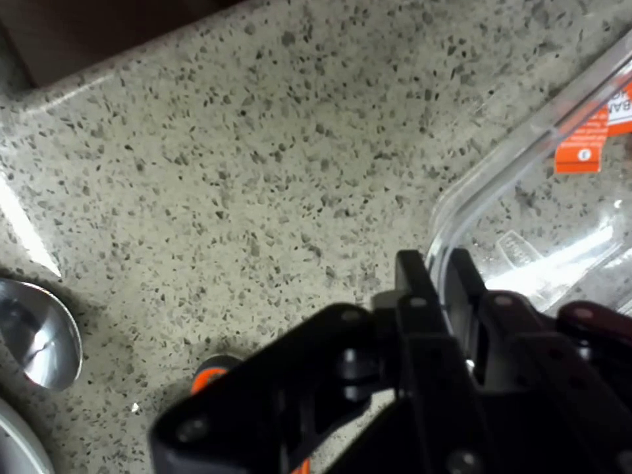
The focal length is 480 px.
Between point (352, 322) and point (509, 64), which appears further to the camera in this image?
point (509, 64)

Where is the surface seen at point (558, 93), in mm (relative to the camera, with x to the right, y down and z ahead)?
(104, -62, 201)

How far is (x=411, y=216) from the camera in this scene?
222 mm

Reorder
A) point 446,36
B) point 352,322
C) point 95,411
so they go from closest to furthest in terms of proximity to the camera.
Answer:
point 352,322 < point 446,36 < point 95,411

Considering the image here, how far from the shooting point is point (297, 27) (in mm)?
204

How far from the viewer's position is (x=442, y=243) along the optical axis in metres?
0.220

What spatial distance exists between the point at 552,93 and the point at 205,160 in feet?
0.510

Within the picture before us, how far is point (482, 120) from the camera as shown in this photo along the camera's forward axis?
208 millimetres

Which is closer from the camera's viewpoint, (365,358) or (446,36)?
(365,358)

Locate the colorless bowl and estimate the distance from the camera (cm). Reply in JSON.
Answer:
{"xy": [533, 261], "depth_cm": 22.0}

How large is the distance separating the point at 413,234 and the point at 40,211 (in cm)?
17.4

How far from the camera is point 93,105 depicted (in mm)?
219

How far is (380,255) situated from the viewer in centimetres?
22.8

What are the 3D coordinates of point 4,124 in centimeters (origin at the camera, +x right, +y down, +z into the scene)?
(-13.7, -5.0, 22.3)

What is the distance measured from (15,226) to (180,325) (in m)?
0.088

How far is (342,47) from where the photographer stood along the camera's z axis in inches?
8.07

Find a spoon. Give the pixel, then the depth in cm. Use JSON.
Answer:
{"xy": [40, 333], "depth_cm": 23.0}

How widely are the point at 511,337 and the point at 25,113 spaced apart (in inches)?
8.70

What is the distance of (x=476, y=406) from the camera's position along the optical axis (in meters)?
0.080
